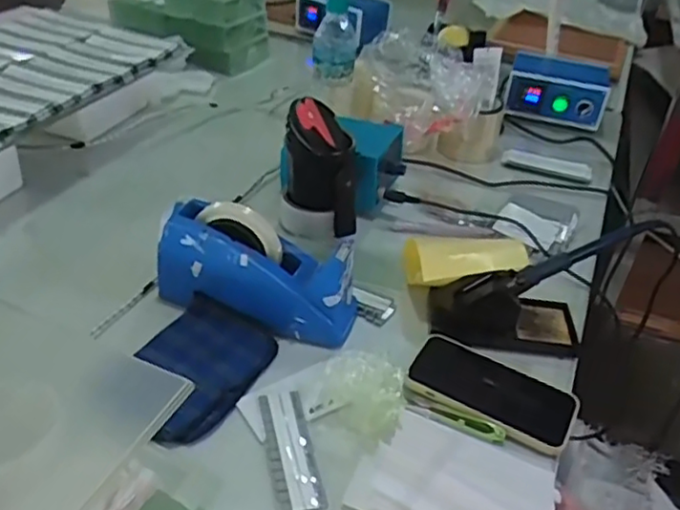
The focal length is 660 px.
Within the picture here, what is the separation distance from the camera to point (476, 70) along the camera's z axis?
93.1 centimetres

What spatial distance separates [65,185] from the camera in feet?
3.123

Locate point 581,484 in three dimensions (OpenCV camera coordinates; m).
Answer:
(0.393, 0.375, 1.080)

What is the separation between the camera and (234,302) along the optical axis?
0.703m

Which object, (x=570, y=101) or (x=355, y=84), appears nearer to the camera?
(x=355, y=84)

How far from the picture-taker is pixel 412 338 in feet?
2.407

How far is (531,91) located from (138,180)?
2.053 ft

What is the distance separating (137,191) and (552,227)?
596mm

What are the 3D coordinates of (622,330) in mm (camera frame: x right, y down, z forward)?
(580, 156, 1360)

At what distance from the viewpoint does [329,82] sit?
3.178ft

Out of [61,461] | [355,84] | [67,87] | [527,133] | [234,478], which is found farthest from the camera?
[527,133]

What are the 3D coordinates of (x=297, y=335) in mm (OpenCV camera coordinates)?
(-45, 86, 707)

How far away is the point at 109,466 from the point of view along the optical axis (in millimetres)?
482

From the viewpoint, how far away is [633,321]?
4.415ft

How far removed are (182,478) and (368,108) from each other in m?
0.650

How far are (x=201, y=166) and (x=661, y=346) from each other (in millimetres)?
1039

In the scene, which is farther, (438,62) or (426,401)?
(438,62)

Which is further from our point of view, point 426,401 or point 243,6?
point 243,6

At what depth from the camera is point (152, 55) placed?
0.955 meters

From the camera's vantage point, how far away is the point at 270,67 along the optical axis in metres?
1.314

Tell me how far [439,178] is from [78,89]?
526 millimetres

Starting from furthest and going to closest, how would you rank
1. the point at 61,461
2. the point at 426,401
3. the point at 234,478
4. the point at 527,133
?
the point at 527,133 > the point at 426,401 > the point at 234,478 > the point at 61,461

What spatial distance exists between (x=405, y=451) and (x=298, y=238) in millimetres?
383
